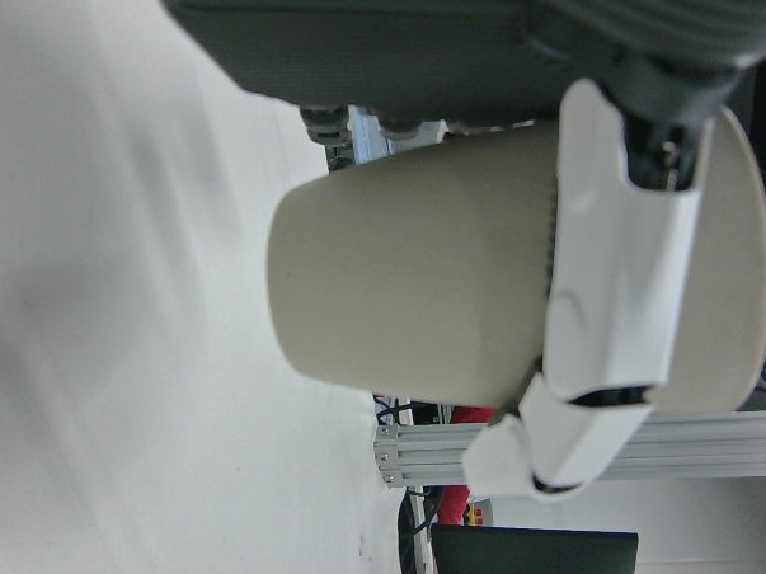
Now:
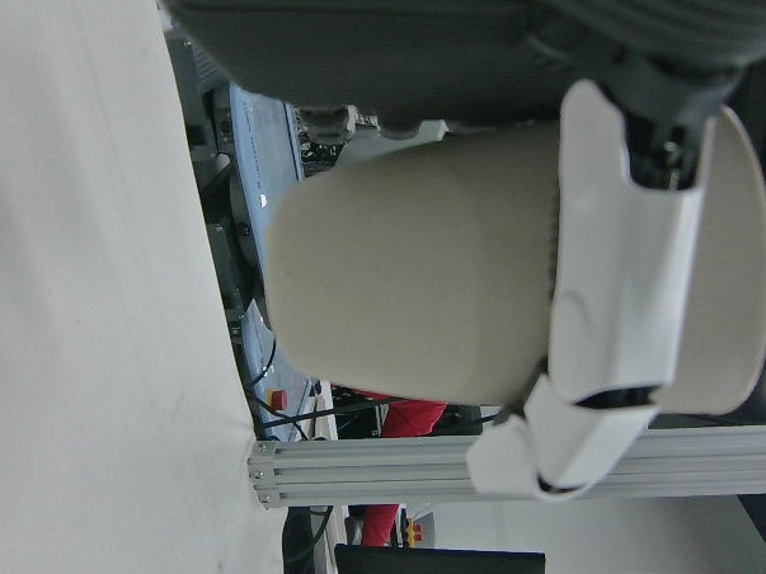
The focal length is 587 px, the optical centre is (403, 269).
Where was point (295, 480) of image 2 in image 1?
[413, 461]
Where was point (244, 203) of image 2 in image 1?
hidden
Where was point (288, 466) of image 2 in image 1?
[408, 449]
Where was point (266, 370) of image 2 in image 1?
hidden
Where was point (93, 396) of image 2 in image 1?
[285, 386]
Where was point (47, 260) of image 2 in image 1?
[254, 268]
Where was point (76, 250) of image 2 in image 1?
hidden
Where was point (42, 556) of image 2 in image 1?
[267, 525]
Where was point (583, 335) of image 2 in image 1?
moved
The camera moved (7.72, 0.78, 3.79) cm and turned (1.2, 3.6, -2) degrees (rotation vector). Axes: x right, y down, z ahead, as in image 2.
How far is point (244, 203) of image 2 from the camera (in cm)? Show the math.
In image 1: hidden, so can't triangulate
Estimated depth ≈ 62.2 cm
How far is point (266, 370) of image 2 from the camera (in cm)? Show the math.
In image 1: hidden, so can't triangulate
Estimated depth ≈ 82.4 cm
